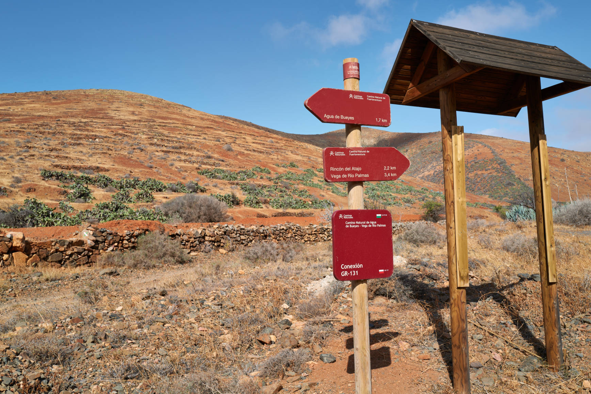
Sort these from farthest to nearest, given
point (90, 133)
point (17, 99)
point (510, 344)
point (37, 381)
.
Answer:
point (17, 99)
point (90, 133)
point (510, 344)
point (37, 381)

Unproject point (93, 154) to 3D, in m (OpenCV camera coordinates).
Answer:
(-17.14, -3.62, 31.16)

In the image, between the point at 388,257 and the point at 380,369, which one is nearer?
the point at 388,257

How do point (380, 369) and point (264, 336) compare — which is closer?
point (380, 369)

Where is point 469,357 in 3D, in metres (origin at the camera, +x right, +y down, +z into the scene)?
(2.10, 1.93, 4.40)

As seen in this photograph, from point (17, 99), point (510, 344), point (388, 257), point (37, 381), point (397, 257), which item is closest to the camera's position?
point (388, 257)

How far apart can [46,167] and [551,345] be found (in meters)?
30.0

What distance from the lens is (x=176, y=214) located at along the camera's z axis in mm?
16321

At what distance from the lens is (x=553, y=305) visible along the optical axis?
13.6 ft

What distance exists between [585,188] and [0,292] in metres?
53.5

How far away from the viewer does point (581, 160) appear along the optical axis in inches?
2073

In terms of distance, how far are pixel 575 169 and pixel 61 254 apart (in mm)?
58658

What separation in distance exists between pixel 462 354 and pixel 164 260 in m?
9.48

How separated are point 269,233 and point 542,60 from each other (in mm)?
11282

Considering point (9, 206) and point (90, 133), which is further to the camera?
point (90, 133)

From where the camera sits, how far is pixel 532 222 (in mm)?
15935

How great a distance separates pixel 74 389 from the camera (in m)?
3.97

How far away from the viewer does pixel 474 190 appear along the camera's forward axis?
46509 millimetres

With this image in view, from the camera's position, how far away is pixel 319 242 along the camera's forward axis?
15.6 m

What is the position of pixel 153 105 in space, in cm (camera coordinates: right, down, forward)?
(-2246, -1446, 5818)

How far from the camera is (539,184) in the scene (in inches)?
170

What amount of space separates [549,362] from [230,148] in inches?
1525

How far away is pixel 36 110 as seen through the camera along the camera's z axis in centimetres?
4545
